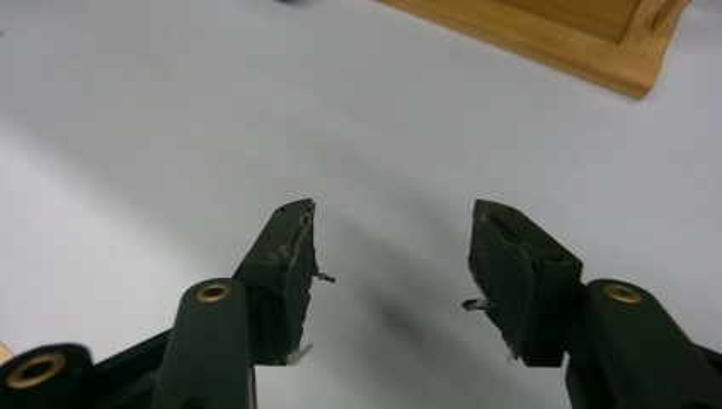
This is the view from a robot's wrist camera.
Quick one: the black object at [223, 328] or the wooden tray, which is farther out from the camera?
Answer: the wooden tray
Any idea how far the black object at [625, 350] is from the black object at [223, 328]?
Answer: 0.074 m
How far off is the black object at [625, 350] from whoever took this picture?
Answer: 0.066 m
